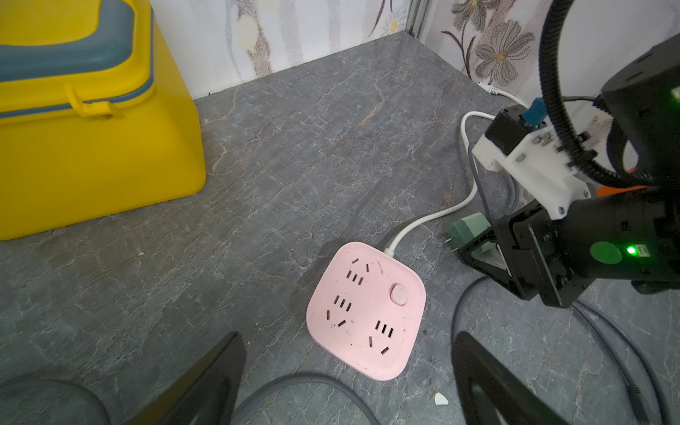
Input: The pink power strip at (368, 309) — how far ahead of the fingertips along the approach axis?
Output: 0.091 metres
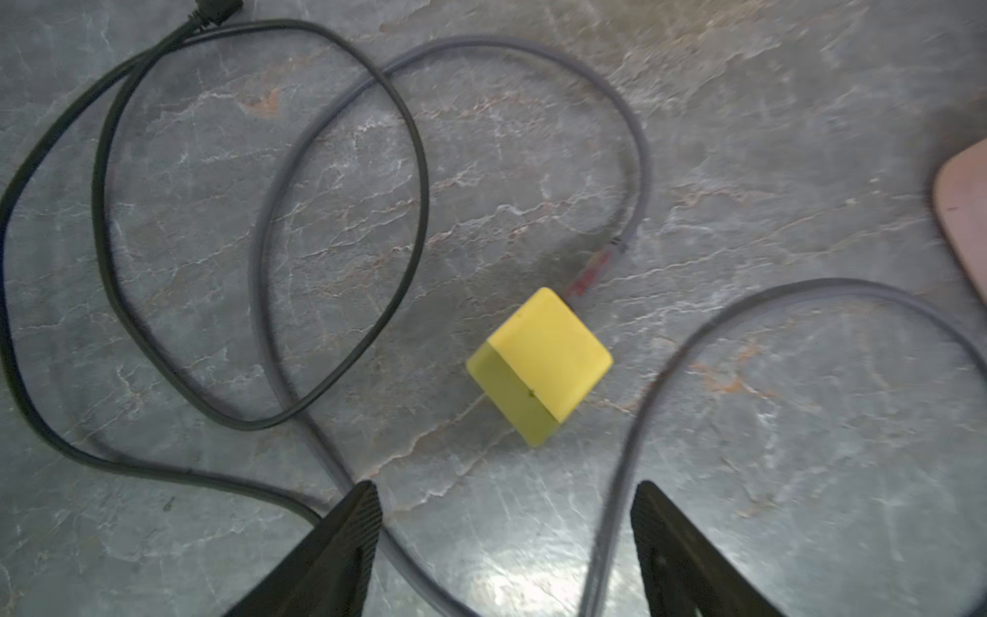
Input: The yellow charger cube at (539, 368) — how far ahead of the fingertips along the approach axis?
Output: 0.042 metres
